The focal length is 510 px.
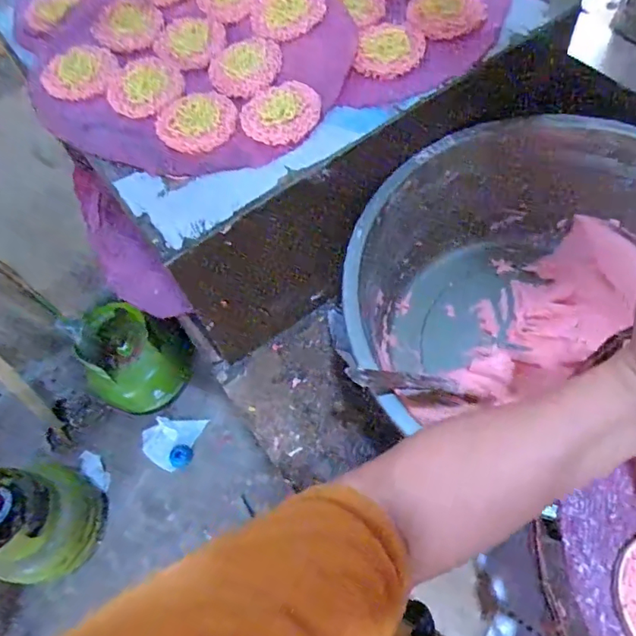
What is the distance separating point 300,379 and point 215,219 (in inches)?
9.99

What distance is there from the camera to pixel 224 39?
55.4cm

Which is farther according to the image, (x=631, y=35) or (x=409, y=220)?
(x=631, y=35)

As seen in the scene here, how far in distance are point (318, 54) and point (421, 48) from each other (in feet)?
0.347

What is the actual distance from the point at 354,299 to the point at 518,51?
318mm

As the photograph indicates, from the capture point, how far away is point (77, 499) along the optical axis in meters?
1.293

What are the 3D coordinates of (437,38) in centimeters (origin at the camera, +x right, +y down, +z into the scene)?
(12.4, -28.9, 52.8)

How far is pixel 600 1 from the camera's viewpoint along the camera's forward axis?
29.59 inches

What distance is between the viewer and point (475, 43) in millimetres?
526

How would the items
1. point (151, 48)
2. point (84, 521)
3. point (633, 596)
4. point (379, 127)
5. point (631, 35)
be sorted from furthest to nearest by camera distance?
point (84, 521) > point (631, 35) > point (151, 48) > point (379, 127) > point (633, 596)

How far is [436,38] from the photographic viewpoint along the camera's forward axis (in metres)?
0.529

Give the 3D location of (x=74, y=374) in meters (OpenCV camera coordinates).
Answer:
(-0.775, 0.180, 1.628)

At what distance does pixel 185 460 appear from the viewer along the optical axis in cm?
136.0

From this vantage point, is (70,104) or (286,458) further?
(286,458)

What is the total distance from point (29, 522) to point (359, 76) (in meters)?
1.143

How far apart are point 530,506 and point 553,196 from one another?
1.465ft

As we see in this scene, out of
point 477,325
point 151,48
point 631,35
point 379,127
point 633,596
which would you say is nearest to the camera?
point 633,596

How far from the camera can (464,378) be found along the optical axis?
0.535 meters

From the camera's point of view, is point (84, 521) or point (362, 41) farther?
point (84, 521)

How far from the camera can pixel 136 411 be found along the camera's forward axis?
1.451m

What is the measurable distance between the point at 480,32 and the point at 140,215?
393 mm

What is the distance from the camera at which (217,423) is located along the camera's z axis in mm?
1595

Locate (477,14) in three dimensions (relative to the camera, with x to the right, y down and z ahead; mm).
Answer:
(167, -319, 537)
